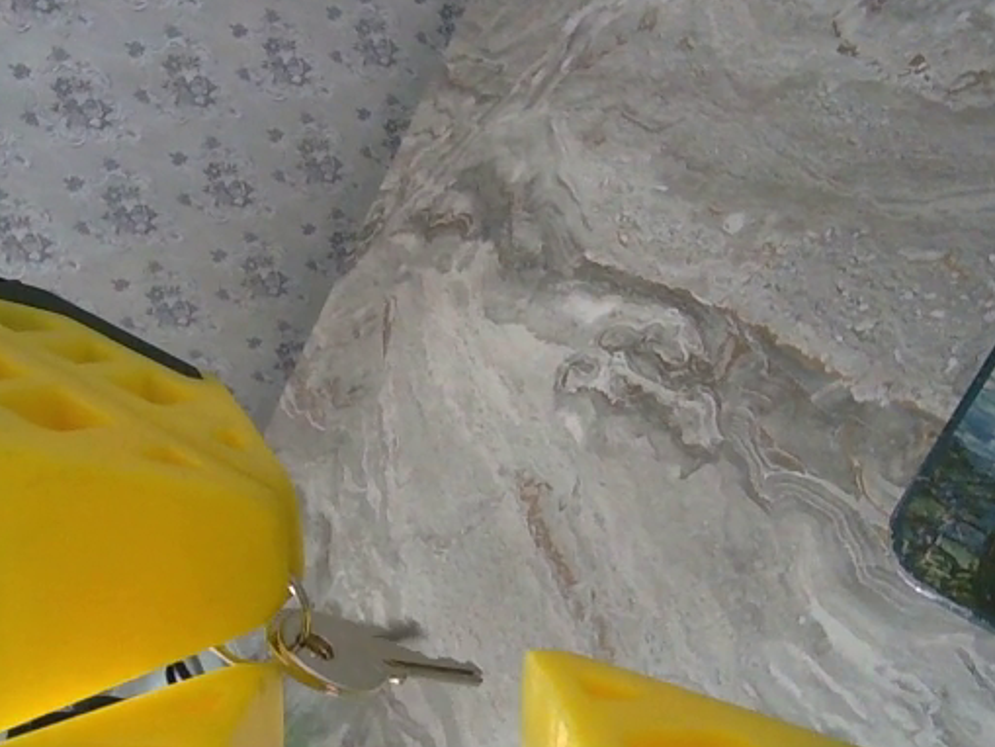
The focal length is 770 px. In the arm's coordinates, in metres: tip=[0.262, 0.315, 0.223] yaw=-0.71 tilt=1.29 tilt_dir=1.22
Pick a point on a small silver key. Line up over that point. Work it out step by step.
Small silver key: at (343, 656)
Going straight down, the gripper lands at: (400, 690)
Gap right in the image ≈ -0.003 m
Gap up in the image ≈ 0.003 m
Image right, in the arm's axes = (cos(yaw), sin(yaw)) = (cos(-0.71), sin(-0.71)) = (0.758, -0.652)
Image up, in the arm's axes = (-sin(yaw), cos(yaw)) = (0.652, 0.758)
Move = gap right × image right + gap up × image up = -0.003 × (0.758, -0.652) + 0.003 × (0.652, 0.758) = (0.000, 0.004) m
Goal = tip + move = (0.262, 0.315) + (0.000, 0.004) = (0.262, 0.319) m
Length of the move = √(0.000² + 0.004²) = 0.004 m
Already lined up (within 0.02 m)? 0.004 < 0.02, so yes
